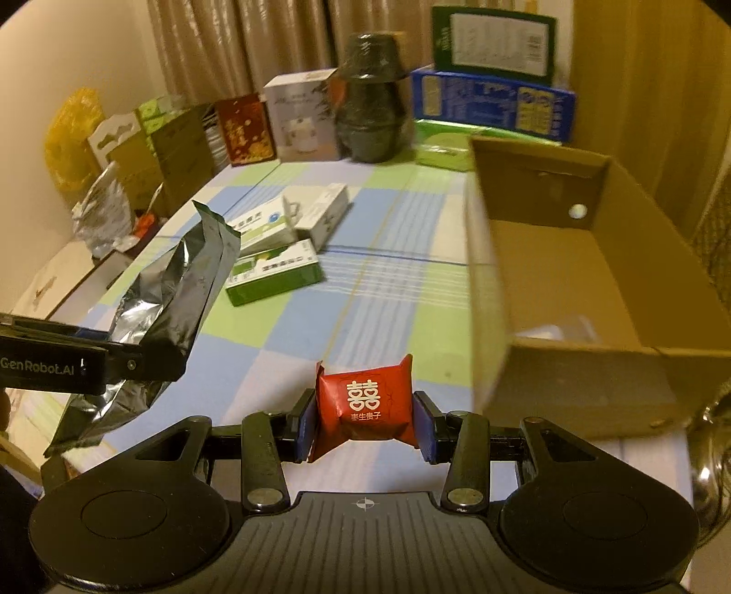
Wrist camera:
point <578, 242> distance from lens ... 42.0 cm
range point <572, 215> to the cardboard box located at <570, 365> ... 37.0 cm
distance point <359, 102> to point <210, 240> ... 51.4 cm
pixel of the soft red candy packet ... <362, 402>
